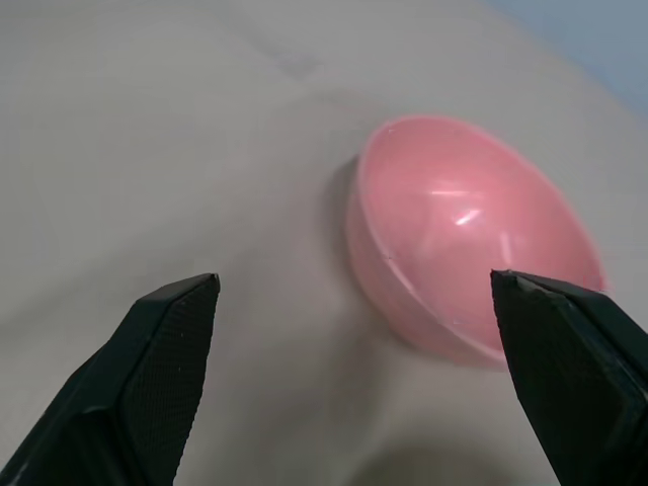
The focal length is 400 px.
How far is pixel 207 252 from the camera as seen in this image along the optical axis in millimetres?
177

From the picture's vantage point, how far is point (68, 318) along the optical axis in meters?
0.143

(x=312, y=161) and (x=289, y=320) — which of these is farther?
(x=312, y=161)

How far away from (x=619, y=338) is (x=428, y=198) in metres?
0.179

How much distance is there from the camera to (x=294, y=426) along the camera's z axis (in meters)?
0.152

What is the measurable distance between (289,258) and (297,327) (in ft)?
0.113

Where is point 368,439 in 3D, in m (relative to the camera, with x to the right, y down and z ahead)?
(0.020, 0.081, 0.163)

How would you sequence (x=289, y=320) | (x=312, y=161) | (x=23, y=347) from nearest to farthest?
1. (x=23, y=347)
2. (x=289, y=320)
3. (x=312, y=161)

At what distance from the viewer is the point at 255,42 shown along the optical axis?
0.275m

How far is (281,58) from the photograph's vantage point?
0.277 meters

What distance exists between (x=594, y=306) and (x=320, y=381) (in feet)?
0.385

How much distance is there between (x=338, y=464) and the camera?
0.153 m

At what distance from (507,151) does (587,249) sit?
71 millimetres

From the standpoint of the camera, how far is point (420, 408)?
0.178 meters

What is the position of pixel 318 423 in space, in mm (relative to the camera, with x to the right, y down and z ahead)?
(0, 72, 157)

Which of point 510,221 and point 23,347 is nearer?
point 23,347

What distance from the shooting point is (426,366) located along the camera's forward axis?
7.46 inches

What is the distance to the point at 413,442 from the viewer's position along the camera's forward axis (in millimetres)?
169

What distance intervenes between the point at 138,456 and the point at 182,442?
0.67 inches

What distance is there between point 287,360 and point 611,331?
0.399ft

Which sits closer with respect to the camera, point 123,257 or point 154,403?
point 154,403

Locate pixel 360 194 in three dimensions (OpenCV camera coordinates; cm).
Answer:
(2.0, -2.2, 18.6)

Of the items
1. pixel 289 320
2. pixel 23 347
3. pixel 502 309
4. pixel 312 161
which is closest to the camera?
pixel 502 309
